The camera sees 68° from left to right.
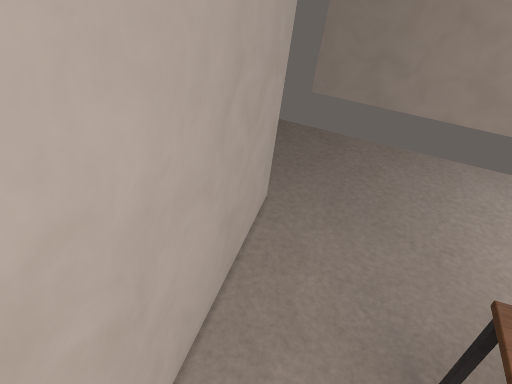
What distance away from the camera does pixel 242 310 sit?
2.297 metres

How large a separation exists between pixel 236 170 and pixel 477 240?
7.175ft

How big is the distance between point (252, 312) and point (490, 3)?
12.965 ft

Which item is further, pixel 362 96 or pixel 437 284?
pixel 362 96

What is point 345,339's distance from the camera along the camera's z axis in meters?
2.217

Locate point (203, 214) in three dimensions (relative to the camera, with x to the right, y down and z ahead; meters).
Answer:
(-0.225, 0.097, 1.643)

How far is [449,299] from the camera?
2532 mm

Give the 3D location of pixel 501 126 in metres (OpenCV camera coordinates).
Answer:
(2.924, -0.780, 4.562)

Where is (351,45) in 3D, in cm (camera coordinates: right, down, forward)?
(113.8, -174.6, 456.5)

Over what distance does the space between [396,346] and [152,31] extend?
83.35 inches

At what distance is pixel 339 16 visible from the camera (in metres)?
4.428

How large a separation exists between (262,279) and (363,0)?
3.427 meters

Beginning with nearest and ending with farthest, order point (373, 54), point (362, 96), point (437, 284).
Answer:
point (437, 284) → point (373, 54) → point (362, 96)

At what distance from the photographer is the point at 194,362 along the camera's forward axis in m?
2.015

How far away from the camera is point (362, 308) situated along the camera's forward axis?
2401mm

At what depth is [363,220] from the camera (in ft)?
10.101

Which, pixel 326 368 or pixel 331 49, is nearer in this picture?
pixel 326 368

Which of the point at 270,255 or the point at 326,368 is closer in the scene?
the point at 326,368

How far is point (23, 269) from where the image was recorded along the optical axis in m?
0.689

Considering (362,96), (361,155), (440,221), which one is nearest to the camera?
(440,221)

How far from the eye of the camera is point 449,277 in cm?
268.8

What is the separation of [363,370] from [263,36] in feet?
5.926

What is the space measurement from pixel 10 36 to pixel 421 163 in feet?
12.834
